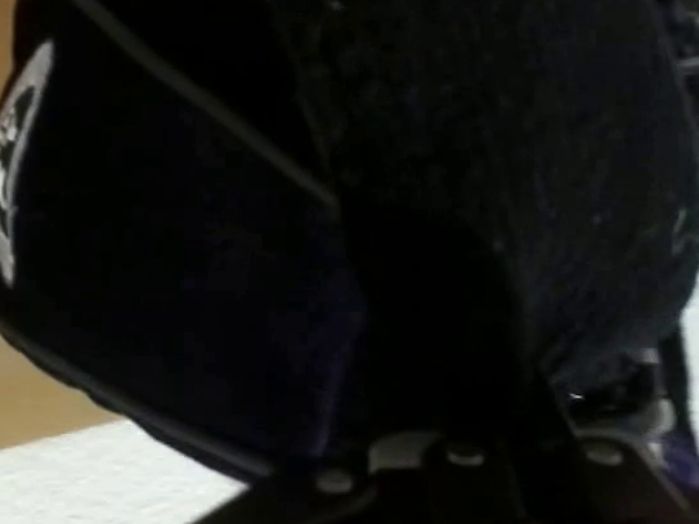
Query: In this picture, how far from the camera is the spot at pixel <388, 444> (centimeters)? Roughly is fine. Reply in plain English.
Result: Maybe 14cm.
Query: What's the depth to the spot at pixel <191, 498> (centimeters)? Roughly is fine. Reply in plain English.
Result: It's about 62cm away.
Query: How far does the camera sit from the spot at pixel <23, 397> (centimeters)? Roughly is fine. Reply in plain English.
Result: The spot at pixel <23, 397> sits about 57cm away.
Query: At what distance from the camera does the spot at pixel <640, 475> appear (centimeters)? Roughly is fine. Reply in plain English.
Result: Close to 12cm.
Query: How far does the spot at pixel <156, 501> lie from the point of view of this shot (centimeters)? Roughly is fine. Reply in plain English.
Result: 61cm or so.
